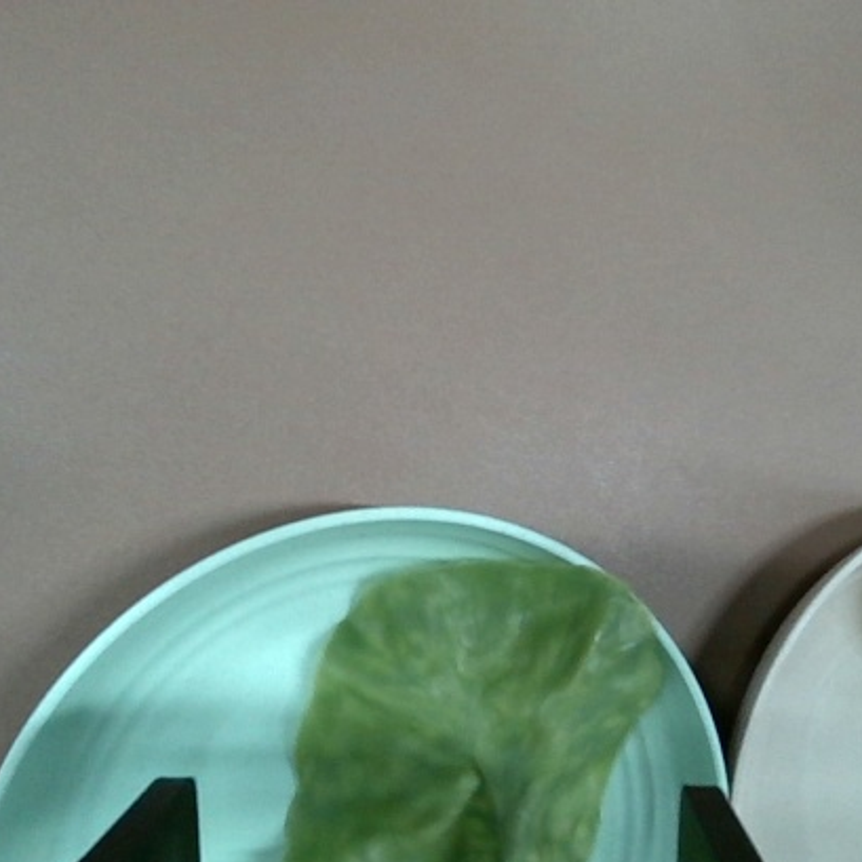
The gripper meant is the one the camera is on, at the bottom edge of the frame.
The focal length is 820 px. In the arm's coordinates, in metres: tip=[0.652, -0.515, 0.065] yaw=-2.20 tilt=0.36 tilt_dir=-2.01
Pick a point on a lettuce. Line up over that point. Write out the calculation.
Lettuce: at (468, 766)
Where the gripper would land: (387, 756)
Error right in the image ≈ 0.021 m
Error up in the image ≈ -0.003 m
Image right, in the arm's axes = (cos(yaw), sin(yaw)) = (cos(-2.20), sin(-2.20)) = (-0.589, -0.808)
Image up, in the arm's axes = (-sin(yaw), cos(yaw)) = (0.808, -0.589)
Move = error right × image right + error up × image up = 0.021 × (-0.589, -0.808) + (-0.003) × (0.808, -0.589) = (-0.015, -0.015) m
Goal = tip + move = (0.652, -0.515) + (-0.015, -0.015) = (0.637, -0.530) m
Length of the move = √((-0.015)² + (-0.015)²) = 0.021 m
Lined up before moving (within 0.02 m)? 0.021 ≥ 0.02, so no
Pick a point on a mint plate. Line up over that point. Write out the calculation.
Mint plate: at (129, 698)
Where the gripper would land: (387, 756)
Error right in the image ≈ -0.060 m
Error up in the image ≈ 0.022 m
Image right, in the arm's axes = (cos(yaw), sin(yaw)) = (cos(-2.20), sin(-2.20)) = (-0.589, -0.808)
Image up, in the arm's axes = (-sin(yaw), cos(yaw)) = (0.808, -0.589)
Move = error right × image right + error up × image up = -0.060 × (-0.589, -0.808) + 0.022 × (0.808, -0.589) = (0.053, 0.036) m
Goal = tip + move = (0.652, -0.515) + (0.053, 0.036) = (0.705, -0.479) m
Length of the move = √(0.053² + 0.036²) = 0.064 m
Lined up before moving (within 0.02 m)? 0.064 ≥ 0.02, so no
